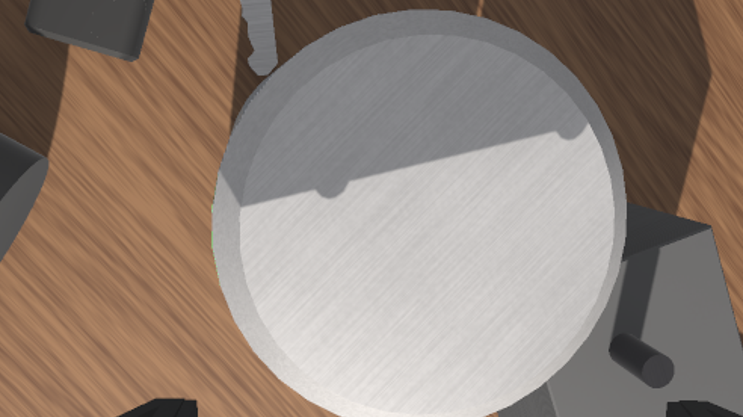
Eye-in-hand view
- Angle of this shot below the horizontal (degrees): 78
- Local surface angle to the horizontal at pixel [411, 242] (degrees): 0
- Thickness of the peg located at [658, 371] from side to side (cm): 0.7
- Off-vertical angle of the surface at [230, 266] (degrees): 45
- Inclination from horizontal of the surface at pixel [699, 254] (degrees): 0
